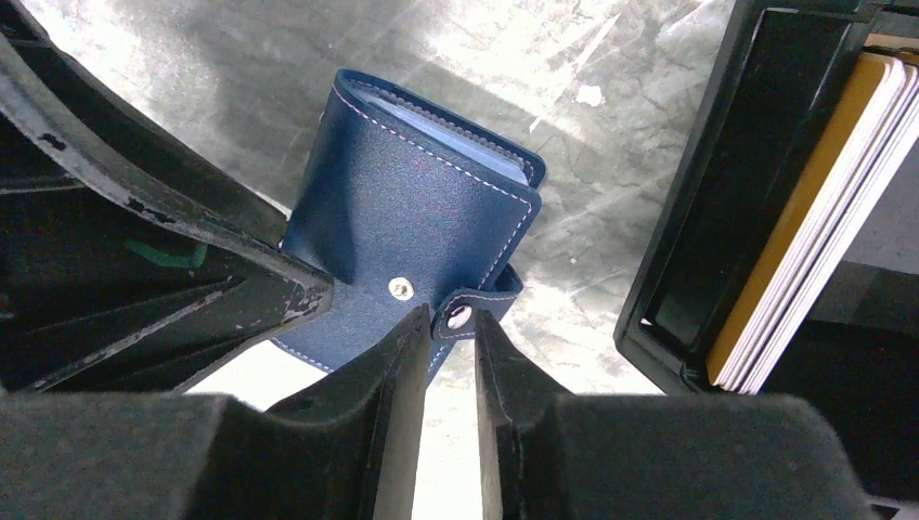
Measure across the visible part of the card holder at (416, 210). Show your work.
True size: about 7.9 cm
Edges: (296, 206), (517, 276)
Apparent size = sqrt((517 - 296)^2 + (276 - 206)^2) = 232 px
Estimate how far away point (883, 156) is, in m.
0.09
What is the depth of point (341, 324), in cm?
16.8
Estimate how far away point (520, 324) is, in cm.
19.7
